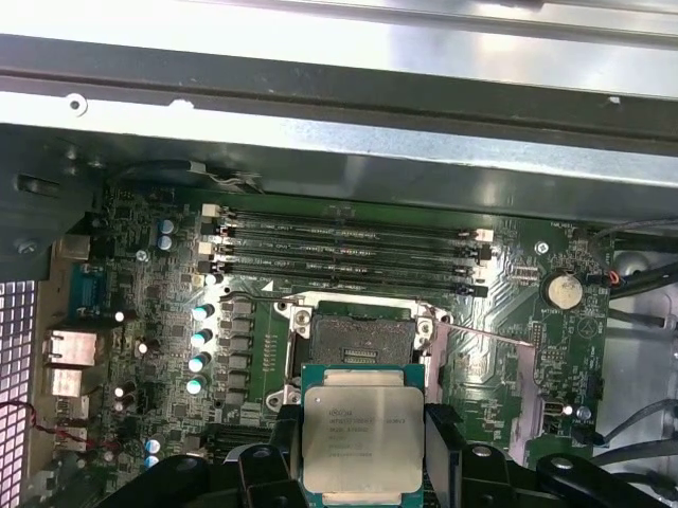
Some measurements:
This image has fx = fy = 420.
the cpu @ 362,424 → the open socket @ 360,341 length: 0.09 m
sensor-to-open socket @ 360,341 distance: 0.24 m
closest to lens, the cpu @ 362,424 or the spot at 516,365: the cpu @ 362,424
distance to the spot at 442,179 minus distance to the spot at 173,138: 0.08 m
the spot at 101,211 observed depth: 0.24 m
